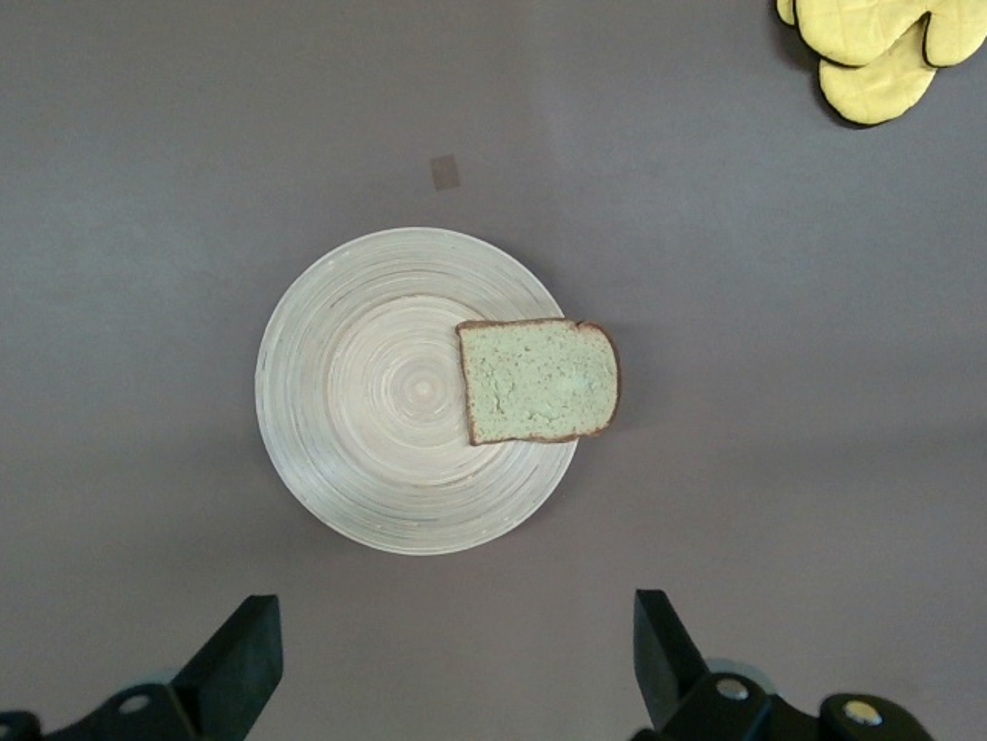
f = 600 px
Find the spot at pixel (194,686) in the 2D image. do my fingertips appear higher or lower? higher
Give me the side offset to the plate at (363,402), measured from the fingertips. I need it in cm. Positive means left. 12.1
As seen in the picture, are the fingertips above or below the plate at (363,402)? below
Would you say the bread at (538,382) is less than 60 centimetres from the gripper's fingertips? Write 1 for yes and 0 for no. 1
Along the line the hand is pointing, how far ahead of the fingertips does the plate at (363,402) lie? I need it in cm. 41.3
